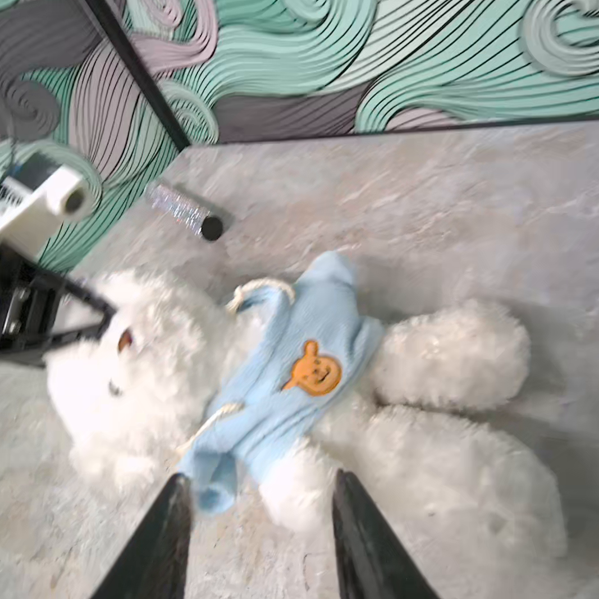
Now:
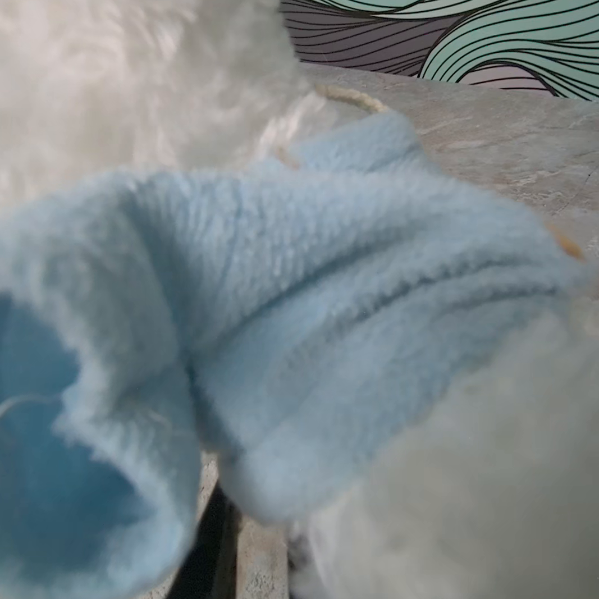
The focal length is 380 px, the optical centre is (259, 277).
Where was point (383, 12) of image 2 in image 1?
[312, 91]
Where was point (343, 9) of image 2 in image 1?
[282, 96]
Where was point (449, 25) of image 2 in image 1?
[364, 89]
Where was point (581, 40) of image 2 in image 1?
[463, 79]
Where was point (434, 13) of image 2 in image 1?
[350, 83]
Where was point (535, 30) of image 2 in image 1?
[427, 80]
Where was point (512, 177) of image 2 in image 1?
[416, 225]
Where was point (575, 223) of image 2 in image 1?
[457, 257]
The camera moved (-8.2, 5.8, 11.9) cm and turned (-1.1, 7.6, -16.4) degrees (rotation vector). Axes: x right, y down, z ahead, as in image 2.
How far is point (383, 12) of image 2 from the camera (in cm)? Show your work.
Match in image 1: (312, 91)
Lens distortion: small, but non-square pixels can throw off triangulation
Depth by eye ~ 50.3 cm
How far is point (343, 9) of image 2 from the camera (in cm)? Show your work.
Match in image 1: (282, 96)
Lens distortion: small, but non-square pixels can throw off triangulation
Depth by eye ~ 53.5 cm
